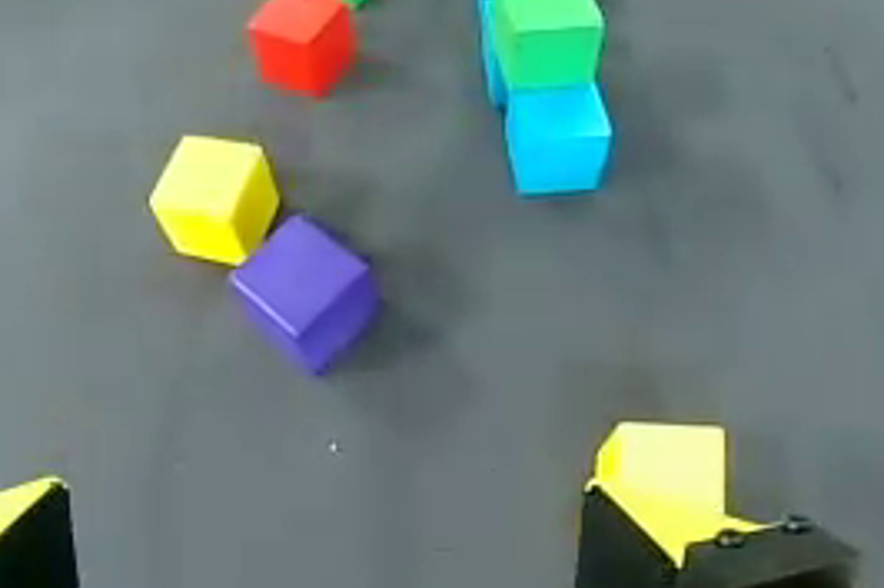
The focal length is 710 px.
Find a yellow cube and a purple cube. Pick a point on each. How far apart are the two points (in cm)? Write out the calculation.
Yellow cube: at (214, 200), depth: about 21.7 cm
Purple cube: at (304, 284), depth: about 19.7 cm
Difference in the image plane: about 3.8 cm
Depth difference = 21.7 - 19.7 = 2.0 cm
Straight-line distance = sqrt(difference in the image plane^2 + depth difference^2) = sqrt(3.8^2 + 2.0^2) = 4.3 cm
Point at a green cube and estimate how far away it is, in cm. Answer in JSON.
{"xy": [546, 21], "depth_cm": 20.4}
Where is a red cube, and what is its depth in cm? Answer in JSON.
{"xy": [304, 38], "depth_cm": 25.6}
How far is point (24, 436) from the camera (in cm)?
21.4
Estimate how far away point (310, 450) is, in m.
0.202
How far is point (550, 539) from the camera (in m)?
0.179
